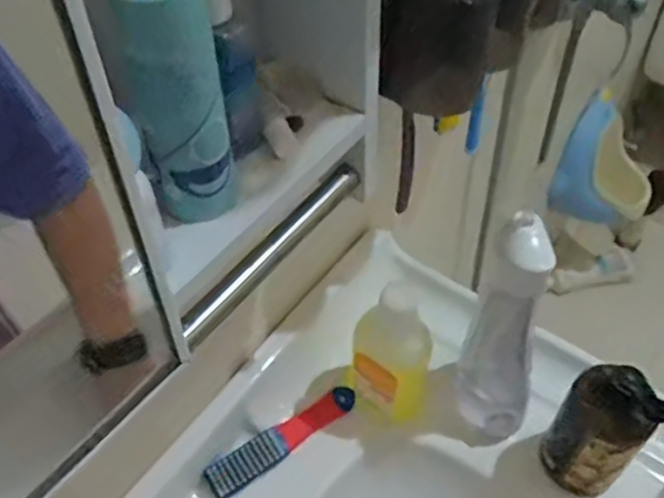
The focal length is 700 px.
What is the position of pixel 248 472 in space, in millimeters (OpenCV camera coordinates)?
(-73, 194, 605)

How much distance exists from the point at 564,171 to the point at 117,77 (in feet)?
4.30

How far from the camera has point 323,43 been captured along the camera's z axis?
41.6 cm

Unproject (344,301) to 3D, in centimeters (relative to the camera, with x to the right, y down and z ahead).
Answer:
(1.2, 5.2, 68.6)

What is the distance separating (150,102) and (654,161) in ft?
5.83

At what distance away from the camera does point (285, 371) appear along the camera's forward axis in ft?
2.13

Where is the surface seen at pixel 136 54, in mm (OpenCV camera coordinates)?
(-87, -87, 307)

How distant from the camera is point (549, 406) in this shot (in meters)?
0.66

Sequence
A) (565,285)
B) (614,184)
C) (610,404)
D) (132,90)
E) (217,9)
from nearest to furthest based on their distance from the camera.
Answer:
(132,90) < (217,9) < (610,404) < (614,184) < (565,285)

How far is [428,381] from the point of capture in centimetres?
68.3

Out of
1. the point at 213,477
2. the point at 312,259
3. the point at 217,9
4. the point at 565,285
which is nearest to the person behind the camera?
the point at 217,9

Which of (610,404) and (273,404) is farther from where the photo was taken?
(273,404)

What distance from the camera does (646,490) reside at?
62.7 centimetres

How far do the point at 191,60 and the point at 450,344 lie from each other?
1.502 feet

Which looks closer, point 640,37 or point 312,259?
point 312,259

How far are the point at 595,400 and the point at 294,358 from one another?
10.47 inches

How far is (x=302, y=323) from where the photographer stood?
66.5 centimetres

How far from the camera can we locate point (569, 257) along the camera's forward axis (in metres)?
1.85

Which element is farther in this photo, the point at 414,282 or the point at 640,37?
the point at 640,37

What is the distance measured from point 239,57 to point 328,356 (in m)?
0.35

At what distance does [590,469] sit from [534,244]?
206 millimetres

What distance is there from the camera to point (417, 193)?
79.5cm

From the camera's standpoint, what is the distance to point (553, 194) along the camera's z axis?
155.4cm
